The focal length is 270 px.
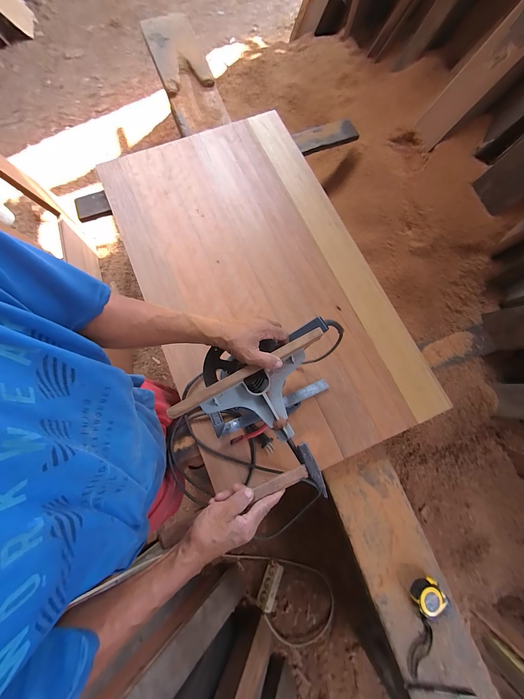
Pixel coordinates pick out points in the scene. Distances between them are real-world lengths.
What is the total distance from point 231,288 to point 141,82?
2.17m

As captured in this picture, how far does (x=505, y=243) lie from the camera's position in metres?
0.81

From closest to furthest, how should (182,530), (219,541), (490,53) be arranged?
(219,541) < (182,530) < (490,53)

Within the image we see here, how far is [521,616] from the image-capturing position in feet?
2.97

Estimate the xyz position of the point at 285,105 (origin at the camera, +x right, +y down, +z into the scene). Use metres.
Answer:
(0.099, -1.012, 1.137)

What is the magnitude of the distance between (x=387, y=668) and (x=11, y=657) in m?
1.17

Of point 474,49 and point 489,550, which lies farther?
point 489,550

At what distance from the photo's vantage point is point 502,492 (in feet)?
3.05

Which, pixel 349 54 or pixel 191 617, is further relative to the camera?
pixel 349 54

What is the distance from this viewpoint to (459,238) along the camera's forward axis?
847 mm

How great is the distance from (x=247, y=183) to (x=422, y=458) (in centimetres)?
107.2

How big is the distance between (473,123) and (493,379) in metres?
0.77

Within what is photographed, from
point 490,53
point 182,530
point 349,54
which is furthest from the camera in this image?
point 349,54

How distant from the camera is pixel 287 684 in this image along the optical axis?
1.04 meters

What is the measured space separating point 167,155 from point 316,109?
686mm

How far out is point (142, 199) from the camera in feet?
2.74

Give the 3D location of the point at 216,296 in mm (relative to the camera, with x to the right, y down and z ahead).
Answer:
(-130, -151, 780)

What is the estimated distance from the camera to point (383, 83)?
3.406 ft

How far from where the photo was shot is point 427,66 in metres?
0.93

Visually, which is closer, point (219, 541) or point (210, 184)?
point (219, 541)

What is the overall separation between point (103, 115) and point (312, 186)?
182.8 cm

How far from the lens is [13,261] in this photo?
0.26 metres

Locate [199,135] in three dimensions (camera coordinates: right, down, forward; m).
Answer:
(-0.205, -0.698, 0.895)
